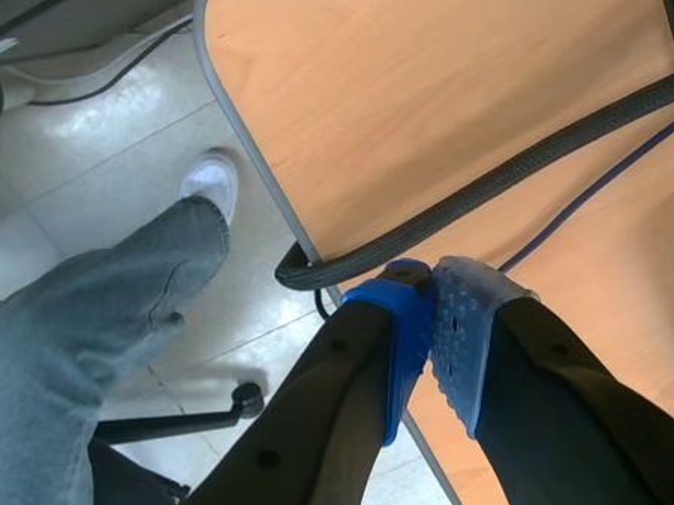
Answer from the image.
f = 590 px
- farther item, the spot at x=180, y=450 vs the spot at x=232, y=86: spot at x=180, y=450
- range to the spot at x=162, y=354 (centimeters): 129.1
- the spot at x=568, y=468 camera distance (centimeters): 7.8
- the spot at x=562, y=210 depth estimate (centimeters): 35.8
- depth of the spot at x=649, y=427 (centimeters): 7.0
